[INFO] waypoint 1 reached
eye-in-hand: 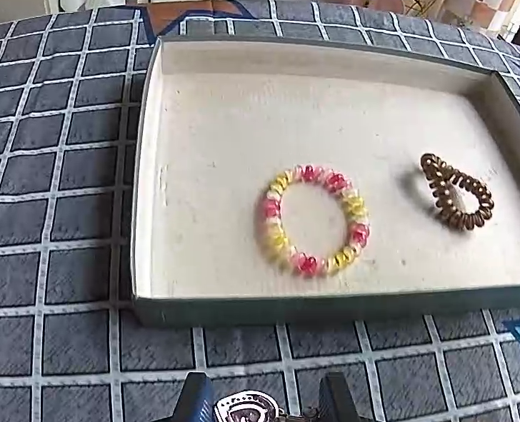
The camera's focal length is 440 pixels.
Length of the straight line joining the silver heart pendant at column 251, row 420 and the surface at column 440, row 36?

Somewhere around 44.9 cm.

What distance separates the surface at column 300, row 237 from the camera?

It's about 25.2 cm away.

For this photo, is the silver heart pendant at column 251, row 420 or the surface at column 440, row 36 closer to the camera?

The nearer one is the silver heart pendant at column 251, row 420.

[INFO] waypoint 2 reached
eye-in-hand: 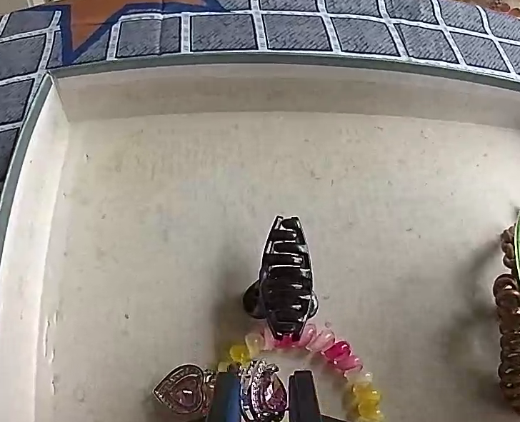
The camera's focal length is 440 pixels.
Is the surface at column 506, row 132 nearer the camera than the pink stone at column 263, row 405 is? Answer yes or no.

No

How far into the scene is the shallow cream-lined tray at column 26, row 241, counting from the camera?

Its depth is about 15.4 cm.

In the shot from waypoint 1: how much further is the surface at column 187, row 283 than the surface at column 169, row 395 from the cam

by 3.5 cm

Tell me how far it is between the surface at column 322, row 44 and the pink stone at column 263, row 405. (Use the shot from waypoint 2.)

Approximately 20.6 cm.

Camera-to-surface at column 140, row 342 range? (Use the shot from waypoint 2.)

15.2 cm.

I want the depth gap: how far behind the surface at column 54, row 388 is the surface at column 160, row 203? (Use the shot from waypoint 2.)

4.2 cm.

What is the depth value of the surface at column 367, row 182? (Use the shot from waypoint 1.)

Roughly 28.4 cm from the viewpoint.

